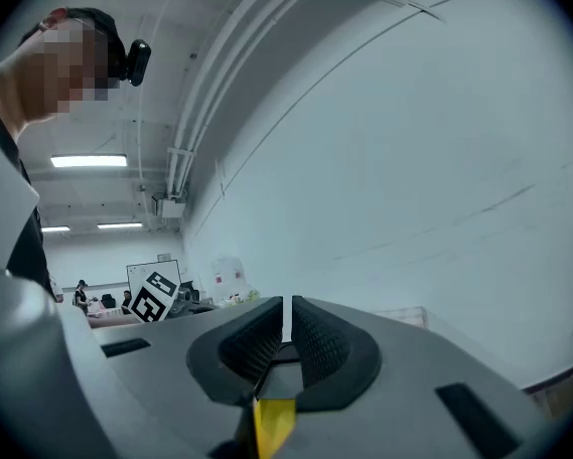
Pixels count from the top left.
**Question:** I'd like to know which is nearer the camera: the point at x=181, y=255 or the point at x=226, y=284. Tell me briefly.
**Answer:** It looks like the point at x=226, y=284 is nearer.

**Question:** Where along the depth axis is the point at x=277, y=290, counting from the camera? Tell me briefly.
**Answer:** I'd estimate 120 cm.

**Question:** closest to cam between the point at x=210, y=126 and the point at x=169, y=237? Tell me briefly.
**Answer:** It looks like the point at x=210, y=126 is nearer.

